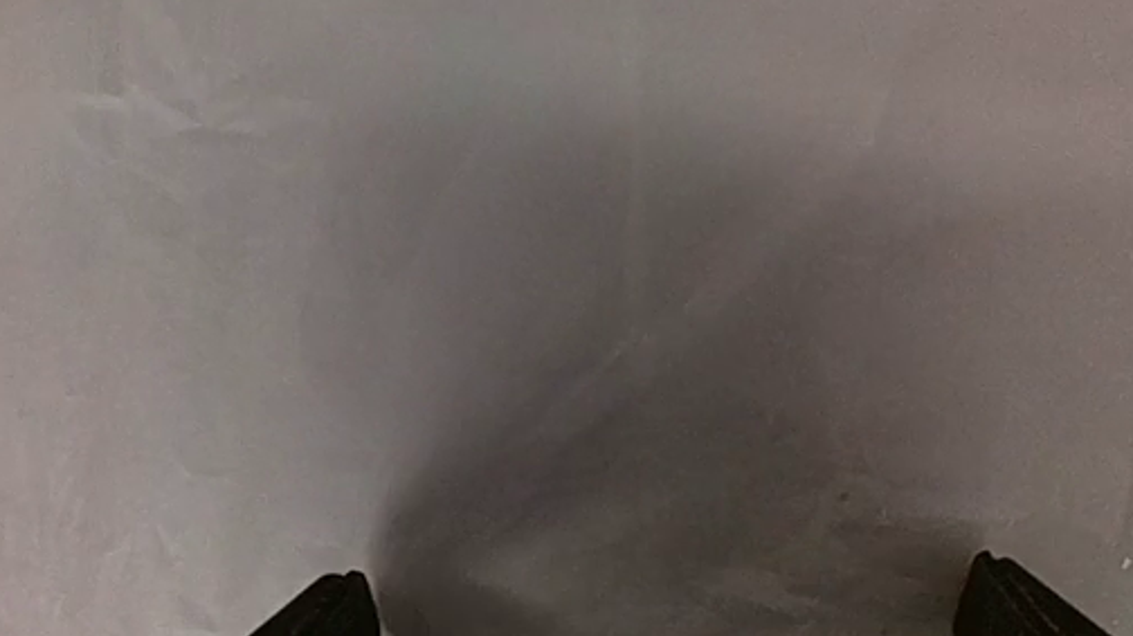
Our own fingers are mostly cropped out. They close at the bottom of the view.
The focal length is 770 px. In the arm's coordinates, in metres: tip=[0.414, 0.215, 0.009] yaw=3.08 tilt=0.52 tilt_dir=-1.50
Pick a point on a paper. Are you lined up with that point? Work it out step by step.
Paper: pixel (630, 174)
Going straight down, the gripper lands at: (667, 616)
Error right in the image ≈ -0.004 m
Error up in the image ≈ 0.060 m
Image right, in the arm's axes = (cos(yaw), sin(yaw)) = (cos(3.08), sin(3.08)) = (-0.998, 0.062)
Image up, in the arm's axes = (-sin(yaw), cos(yaw)) = (-0.062, -0.998)
Move = error right × image right + error up × image up = -0.004 × (-0.998, 0.062) + 0.060 × (-0.062, -0.998) = (0.000, -0.060) m
Goal = tip + move = (0.414, 0.215) + (0.000, -0.060) = (0.414, 0.155) m
Length of the move = √(0.000² + (-0.060)²) = 0.060 m
Lined up (within 0.02 m)? 0.060 ≥ 0.02, so no
